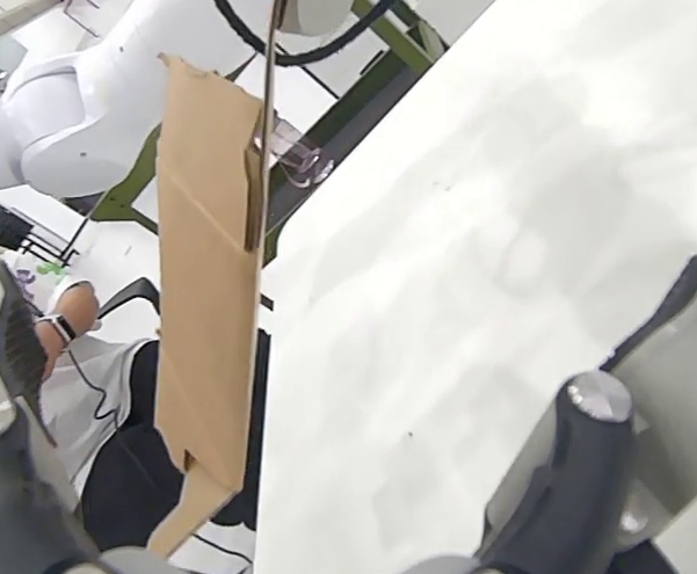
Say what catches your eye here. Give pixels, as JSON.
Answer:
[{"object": "carton", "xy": [209, 292]}]

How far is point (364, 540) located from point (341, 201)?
375 mm

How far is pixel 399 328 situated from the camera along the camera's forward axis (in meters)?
0.43

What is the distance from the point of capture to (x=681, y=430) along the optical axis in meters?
0.08

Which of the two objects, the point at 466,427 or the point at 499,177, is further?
the point at 499,177

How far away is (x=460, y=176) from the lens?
456mm

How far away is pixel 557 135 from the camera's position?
1.261ft

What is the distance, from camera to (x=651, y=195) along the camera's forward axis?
299mm

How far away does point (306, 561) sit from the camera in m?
0.39

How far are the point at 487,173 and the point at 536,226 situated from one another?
0.283ft

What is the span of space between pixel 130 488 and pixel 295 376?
431mm

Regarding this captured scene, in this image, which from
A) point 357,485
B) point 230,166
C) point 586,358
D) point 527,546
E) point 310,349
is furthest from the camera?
point 310,349

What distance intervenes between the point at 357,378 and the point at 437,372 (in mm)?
88

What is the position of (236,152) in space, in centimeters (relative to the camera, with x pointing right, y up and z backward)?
(-2.8, 3.4, -13.3)

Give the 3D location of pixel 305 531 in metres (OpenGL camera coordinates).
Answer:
(-0.031, -0.169, -0.400)

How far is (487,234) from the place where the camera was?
39.5 centimetres

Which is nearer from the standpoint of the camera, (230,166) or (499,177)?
(230,166)

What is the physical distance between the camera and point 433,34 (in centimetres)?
93.3
